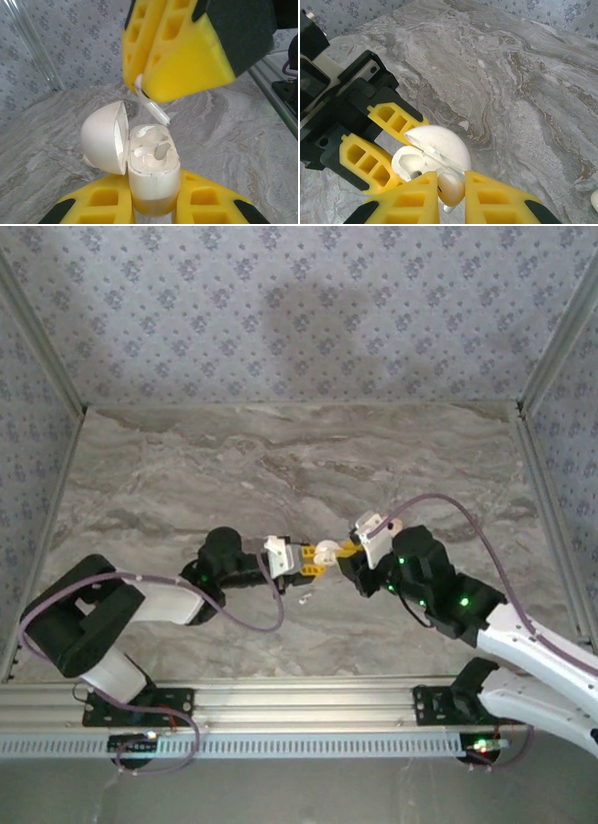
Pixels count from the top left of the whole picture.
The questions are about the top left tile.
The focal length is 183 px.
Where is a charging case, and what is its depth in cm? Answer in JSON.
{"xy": [153, 175], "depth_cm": 5.7}
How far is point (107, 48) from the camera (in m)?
0.650
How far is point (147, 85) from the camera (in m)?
0.064
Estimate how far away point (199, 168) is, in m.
0.273
